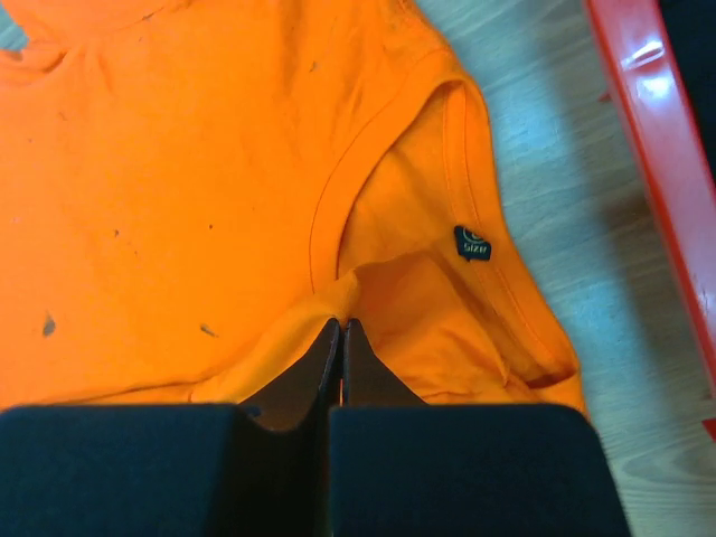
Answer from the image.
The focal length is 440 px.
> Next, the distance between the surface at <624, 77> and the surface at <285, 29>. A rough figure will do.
Roughly 7 in
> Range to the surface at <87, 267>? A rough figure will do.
Roughly 12 in
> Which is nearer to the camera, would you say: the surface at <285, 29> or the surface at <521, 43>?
The surface at <521, 43>
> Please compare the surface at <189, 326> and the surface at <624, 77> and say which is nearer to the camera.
The surface at <624, 77>
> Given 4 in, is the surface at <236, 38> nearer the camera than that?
No
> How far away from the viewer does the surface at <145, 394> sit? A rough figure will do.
Roughly 12 in
